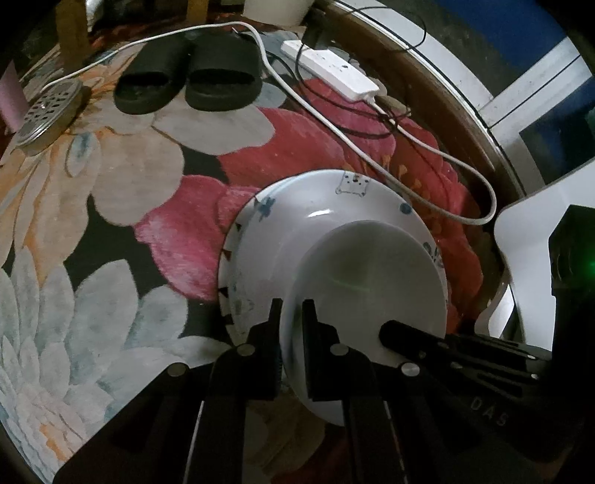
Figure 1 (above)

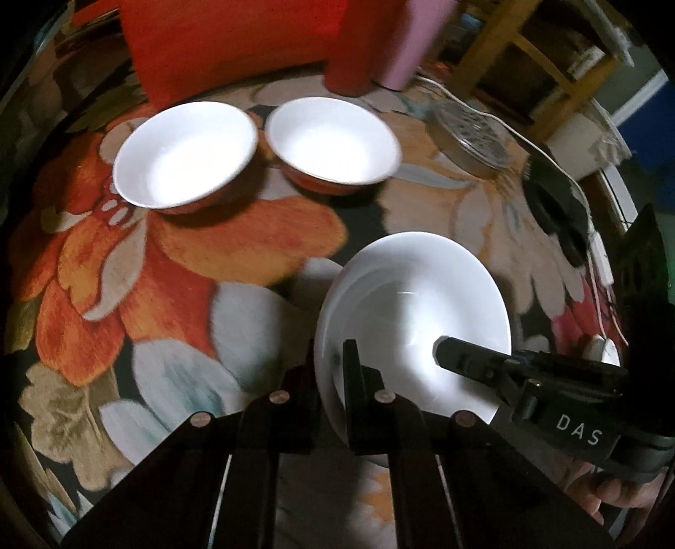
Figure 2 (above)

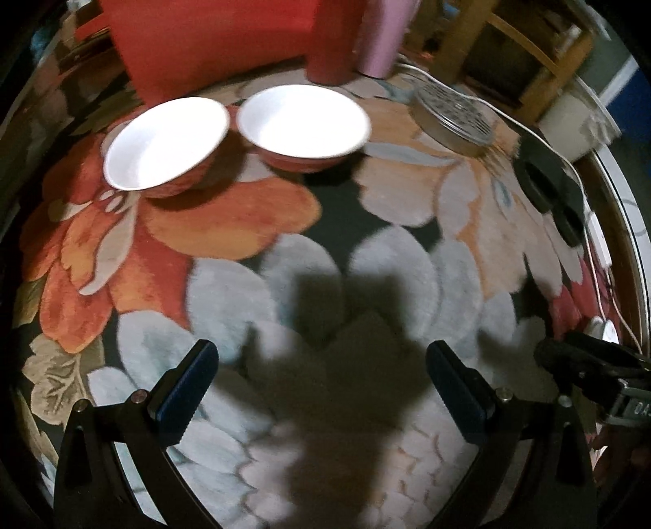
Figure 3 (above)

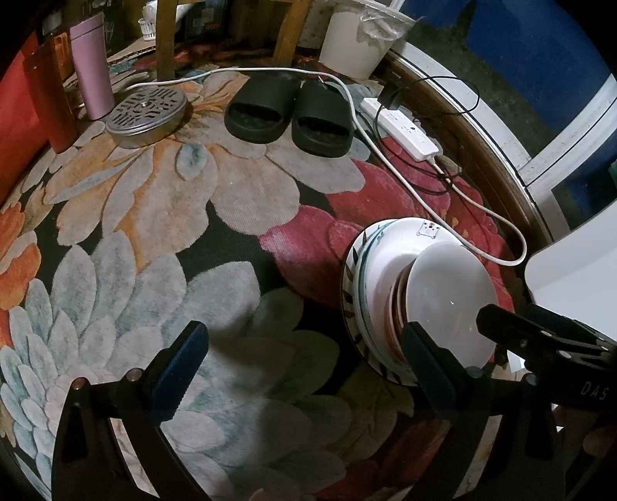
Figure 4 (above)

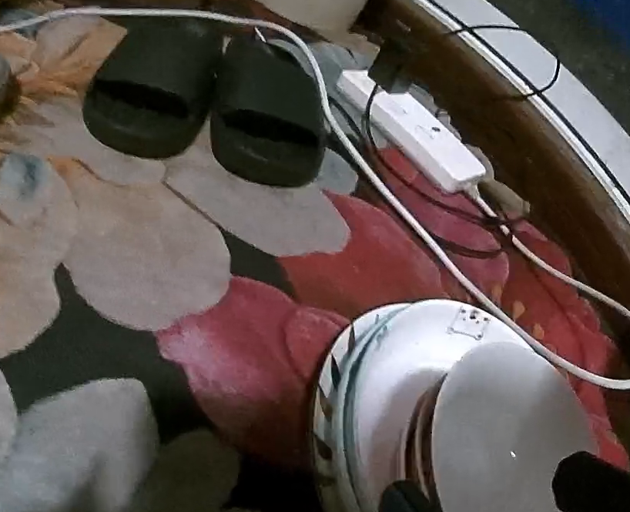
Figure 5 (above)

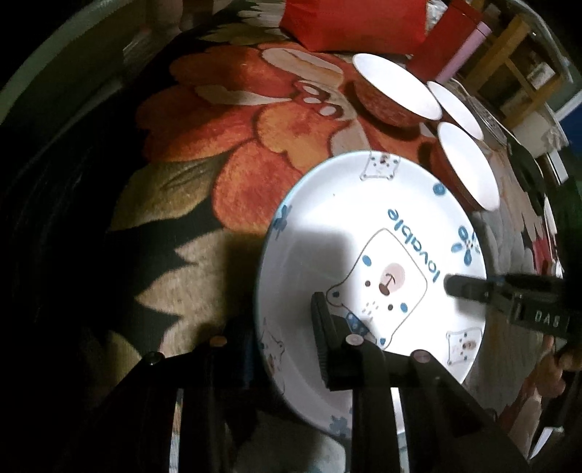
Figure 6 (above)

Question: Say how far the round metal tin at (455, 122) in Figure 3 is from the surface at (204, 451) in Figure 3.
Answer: Approx. 41.8 centimetres.

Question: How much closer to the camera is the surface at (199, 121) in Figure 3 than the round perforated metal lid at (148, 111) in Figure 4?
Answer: 6.4 centimetres.

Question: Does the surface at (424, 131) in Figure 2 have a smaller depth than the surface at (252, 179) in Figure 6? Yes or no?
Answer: No.

